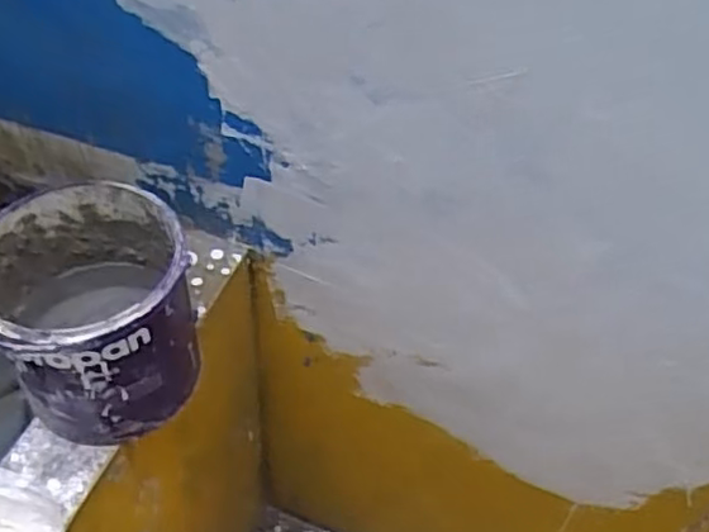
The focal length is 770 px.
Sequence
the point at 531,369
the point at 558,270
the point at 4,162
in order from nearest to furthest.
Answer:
the point at 558,270 → the point at 531,369 → the point at 4,162

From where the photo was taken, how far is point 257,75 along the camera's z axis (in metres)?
0.722

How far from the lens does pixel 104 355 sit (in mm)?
647

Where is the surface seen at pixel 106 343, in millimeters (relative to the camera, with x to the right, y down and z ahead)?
(-200, 63, 619)

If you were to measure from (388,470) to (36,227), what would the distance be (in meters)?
0.685

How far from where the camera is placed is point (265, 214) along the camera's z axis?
2.852ft

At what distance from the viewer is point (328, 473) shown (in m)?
1.264

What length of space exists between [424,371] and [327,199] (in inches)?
11.23

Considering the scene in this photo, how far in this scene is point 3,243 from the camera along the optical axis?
2.300 feet

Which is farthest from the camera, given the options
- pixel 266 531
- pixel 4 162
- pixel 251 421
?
pixel 266 531

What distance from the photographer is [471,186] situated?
2.401ft

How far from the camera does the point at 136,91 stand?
80.2 centimetres

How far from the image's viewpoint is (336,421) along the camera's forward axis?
1.139 m

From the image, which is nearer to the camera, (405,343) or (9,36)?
(9,36)

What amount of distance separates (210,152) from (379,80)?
235 mm

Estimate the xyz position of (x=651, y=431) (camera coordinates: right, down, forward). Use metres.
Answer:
(0.343, 0.191, 0.885)

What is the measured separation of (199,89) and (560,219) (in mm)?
375

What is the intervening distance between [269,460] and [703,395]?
2.404ft

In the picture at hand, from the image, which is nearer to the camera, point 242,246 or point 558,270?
point 558,270

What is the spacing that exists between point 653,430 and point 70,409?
633mm

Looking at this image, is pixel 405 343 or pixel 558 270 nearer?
pixel 558 270

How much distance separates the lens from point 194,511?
1.021 metres

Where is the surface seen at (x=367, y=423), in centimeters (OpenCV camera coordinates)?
(1.9, 23.0, 111.6)
